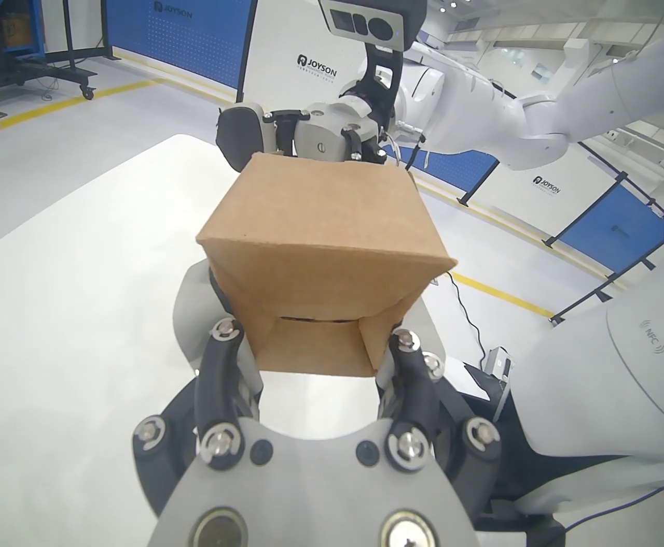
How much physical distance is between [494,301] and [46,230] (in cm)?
229.8

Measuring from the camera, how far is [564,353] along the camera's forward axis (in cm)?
33.8

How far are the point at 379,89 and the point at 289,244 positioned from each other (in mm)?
247

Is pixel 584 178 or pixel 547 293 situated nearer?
pixel 547 293

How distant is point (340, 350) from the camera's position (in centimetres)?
11.3

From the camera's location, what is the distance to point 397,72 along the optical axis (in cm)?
21.4

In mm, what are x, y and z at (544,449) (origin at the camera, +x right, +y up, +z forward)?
(326, -246, 324)

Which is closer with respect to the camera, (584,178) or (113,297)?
(113,297)

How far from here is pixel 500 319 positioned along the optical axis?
67.29 inches

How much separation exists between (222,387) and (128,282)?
1.025 ft

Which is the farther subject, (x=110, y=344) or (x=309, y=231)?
(x=110, y=344)

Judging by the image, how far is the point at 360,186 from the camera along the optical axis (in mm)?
101

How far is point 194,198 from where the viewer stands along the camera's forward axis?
0.45 metres

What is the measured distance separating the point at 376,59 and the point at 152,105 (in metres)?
2.63

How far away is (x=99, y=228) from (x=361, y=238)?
415mm

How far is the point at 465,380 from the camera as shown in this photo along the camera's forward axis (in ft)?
2.40

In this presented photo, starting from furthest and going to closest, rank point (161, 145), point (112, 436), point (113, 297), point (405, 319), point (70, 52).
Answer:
point (70, 52), point (161, 145), point (113, 297), point (112, 436), point (405, 319)

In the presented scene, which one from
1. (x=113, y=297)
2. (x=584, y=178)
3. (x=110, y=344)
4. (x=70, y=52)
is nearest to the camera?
(x=110, y=344)

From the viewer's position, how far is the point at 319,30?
84.98 inches

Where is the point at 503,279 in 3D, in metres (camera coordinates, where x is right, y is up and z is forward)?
(1.632, -0.016, 2.120)

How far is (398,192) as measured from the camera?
10.0 centimetres

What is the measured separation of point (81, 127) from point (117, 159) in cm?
45.0

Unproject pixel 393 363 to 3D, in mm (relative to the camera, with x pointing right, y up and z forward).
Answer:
(27, -31, 88)
